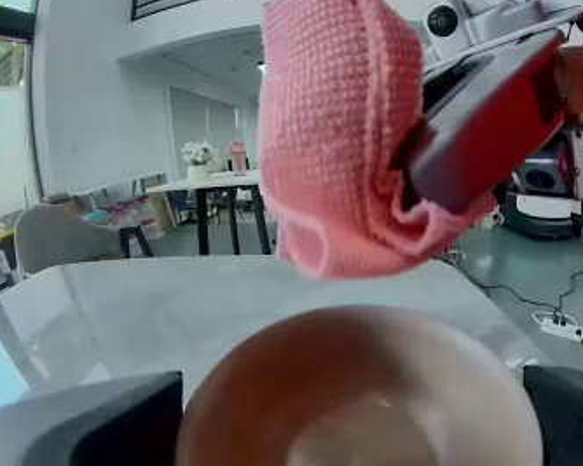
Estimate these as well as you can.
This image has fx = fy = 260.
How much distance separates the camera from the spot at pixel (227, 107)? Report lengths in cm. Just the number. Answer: 657.3
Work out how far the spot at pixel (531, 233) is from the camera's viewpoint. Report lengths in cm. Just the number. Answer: 206.2
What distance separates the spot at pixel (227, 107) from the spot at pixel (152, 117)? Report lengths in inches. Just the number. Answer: 116.8
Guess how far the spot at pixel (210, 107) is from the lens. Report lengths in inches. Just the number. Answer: 229.9
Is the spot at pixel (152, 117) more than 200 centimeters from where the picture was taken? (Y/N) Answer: Y
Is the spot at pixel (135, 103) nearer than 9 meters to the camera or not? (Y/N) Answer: Y
